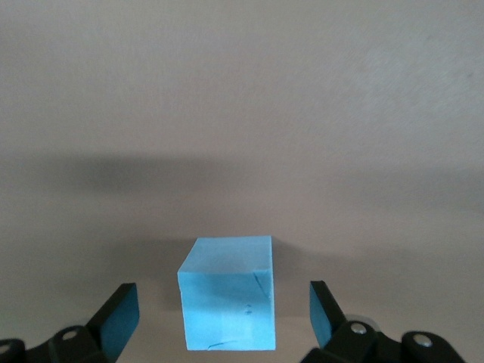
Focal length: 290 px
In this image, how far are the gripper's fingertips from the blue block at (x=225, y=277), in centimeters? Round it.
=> Approx. 2 cm
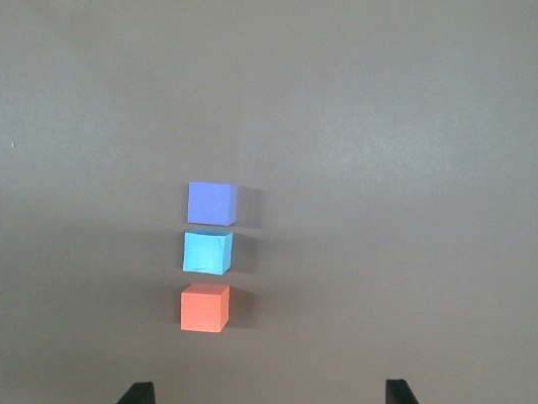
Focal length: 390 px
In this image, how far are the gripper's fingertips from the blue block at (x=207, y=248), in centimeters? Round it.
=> Approx. 44 cm
